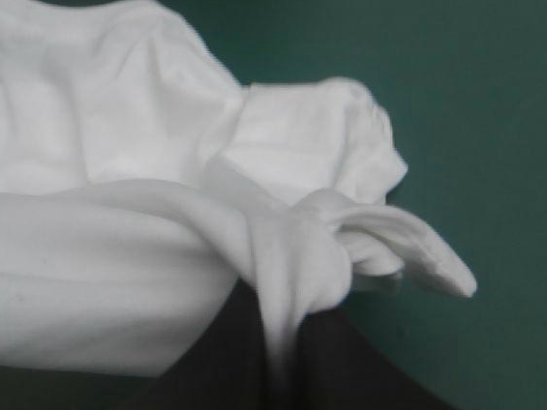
How far does the camera sit from the spot at pixel (126, 266)? I need it in centimetres. -> About 15.6 cm
How far does the camera sit from the spot at pixel (304, 367)? I need it in centimetres. -> About 8.1 cm
How far does the camera sit from the spot at pixel (525, 96)? I need it in centimetres. -> About 27.7 cm
How far does the camera sit from the spot at pixel (334, 394)? I need it in centimetres. -> About 6.8 cm
How far does the camera sit from the spot at pixel (212, 41)? I need it in centimetres. -> About 30.6 cm
How far does the camera sit from the spot at pixel (486, 89)? I need it in centimetres. -> About 28.0 cm
Does the spot at pixel (470, 185) sit beyond the 43 cm mark from the camera? -> No
